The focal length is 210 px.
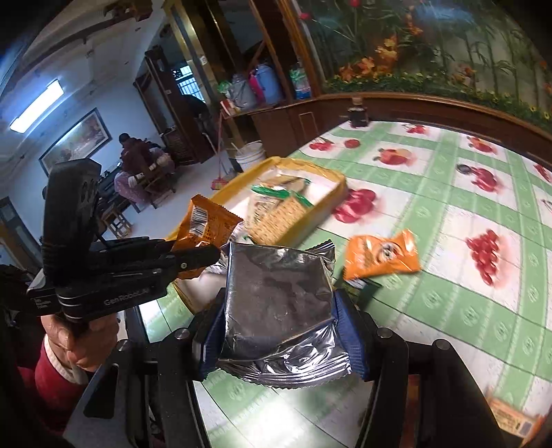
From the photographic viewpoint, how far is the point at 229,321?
0.312 feet

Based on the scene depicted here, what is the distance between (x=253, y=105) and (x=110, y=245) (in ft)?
6.007

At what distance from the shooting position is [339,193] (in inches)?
12.27

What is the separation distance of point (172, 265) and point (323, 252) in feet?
0.371

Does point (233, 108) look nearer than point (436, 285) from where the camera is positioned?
No

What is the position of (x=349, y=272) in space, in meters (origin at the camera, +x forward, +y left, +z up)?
(0.222, -0.074, -0.038)

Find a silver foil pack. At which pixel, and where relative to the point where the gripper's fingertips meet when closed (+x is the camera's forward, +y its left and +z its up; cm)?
[279, 293], offset (-2.4, 0.2, 0.8)

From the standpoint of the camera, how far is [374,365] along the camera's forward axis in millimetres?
61

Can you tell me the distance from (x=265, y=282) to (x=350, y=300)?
1.76 inches

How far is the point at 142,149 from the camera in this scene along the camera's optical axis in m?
2.353

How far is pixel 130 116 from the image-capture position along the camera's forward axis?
321.2 centimetres

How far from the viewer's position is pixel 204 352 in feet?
0.221

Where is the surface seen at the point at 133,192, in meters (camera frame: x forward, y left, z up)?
(2.586, 2.237, 0.675)

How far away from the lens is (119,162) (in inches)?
135.64

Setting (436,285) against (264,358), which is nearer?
(264,358)

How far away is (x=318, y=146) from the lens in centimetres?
50.8

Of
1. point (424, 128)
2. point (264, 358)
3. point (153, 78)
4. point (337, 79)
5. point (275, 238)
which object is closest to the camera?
point (264, 358)

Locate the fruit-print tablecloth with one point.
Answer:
[466, 241]

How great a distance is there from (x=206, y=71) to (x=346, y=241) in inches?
88.85

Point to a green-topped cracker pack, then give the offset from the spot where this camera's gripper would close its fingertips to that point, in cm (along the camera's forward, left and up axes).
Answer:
(279, 207), offset (16.1, 0.4, 7.8)
